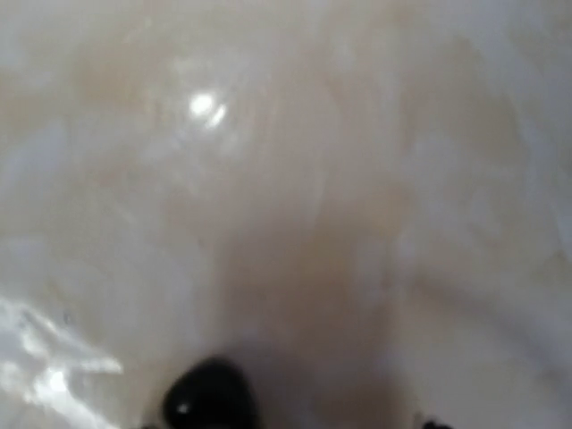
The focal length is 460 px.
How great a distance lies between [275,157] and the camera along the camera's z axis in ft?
0.310

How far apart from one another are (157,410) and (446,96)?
9.4 centimetres

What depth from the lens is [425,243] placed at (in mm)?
97

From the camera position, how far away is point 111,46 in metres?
0.092

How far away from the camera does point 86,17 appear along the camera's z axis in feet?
0.298

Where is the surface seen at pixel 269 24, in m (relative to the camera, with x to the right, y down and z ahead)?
(-0.003, -0.041, 0.094)

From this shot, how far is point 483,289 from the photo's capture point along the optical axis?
99 millimetres

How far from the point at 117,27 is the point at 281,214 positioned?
5.4cm

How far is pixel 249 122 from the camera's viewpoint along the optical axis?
9.4 cm

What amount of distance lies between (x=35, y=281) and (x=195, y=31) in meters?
0.064

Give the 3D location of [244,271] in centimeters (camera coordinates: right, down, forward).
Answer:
(-0.8, 1.2, 9.5)

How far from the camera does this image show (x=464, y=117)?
0.097 metres

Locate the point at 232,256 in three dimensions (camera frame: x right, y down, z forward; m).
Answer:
(-0.010, 0.009, 0.094)

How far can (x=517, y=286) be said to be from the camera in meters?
0.099

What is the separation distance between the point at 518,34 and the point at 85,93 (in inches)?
3.96

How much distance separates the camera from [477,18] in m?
0.097

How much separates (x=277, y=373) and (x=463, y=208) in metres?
0.055

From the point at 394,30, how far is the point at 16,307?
0.104m
